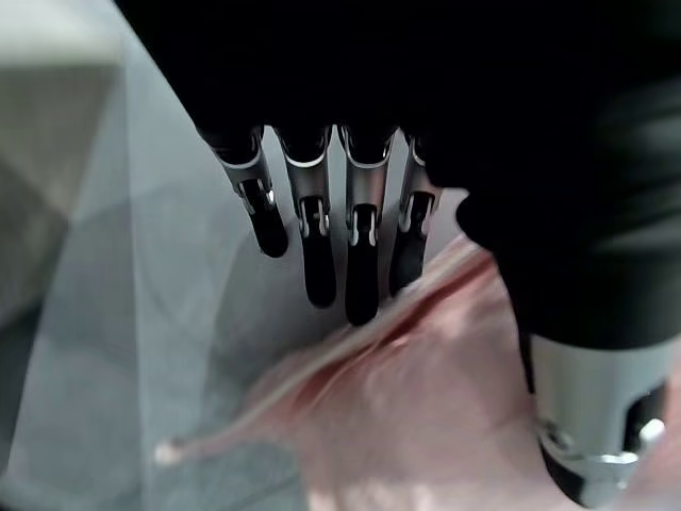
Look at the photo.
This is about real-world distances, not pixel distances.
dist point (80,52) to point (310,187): 12 cm.
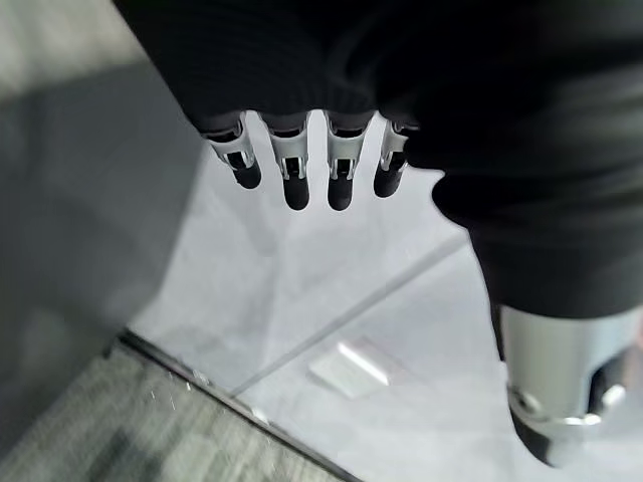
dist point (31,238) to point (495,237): 23 cm.
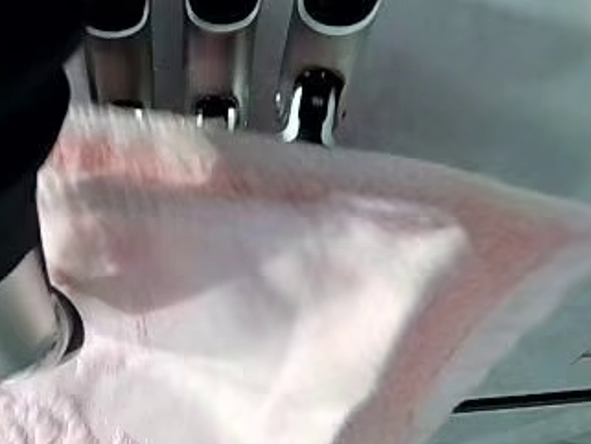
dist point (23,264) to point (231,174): 6 cm.
